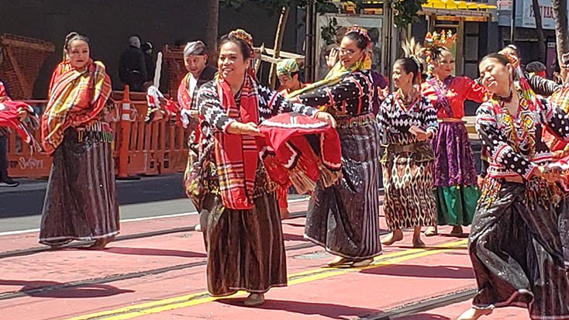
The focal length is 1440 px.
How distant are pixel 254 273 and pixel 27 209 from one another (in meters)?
6.86

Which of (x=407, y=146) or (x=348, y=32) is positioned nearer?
(x=348, y=32)

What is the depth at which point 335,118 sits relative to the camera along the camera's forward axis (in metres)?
10.9

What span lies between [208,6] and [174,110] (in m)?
11.9

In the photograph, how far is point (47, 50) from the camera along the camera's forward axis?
23888mm

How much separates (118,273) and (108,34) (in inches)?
684

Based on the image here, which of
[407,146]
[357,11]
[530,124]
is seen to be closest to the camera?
[530,124]

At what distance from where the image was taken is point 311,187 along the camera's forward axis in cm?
927

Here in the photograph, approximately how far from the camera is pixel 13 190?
59.1 ft

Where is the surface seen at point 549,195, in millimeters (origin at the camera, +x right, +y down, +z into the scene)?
(1582, 214, 8529)

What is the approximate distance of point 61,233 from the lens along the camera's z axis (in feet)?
39.0

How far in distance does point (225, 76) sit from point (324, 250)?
3722 mm

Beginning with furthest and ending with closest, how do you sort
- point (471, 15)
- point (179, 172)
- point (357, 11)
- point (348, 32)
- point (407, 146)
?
1. point (471, 15)
2. point (357, 11)
3. point (179, 172)
4. point (407, 146)
5. point (348, 32)

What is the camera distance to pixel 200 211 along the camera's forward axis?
952cm

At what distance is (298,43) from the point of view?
3396cm

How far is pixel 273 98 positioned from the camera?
925 centimetres

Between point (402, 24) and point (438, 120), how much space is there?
44.4 ft

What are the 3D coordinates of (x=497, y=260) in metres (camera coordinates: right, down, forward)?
(1.26, 0.60, 8.48)

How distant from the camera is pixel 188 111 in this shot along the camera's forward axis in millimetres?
10826

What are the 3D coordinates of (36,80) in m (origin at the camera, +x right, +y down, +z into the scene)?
(-4.33, -1.38, 25.24)

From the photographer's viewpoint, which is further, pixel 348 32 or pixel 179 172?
pixel 179 172

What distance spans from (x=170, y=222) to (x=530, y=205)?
661 cm

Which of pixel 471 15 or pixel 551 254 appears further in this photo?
pixel 471 15
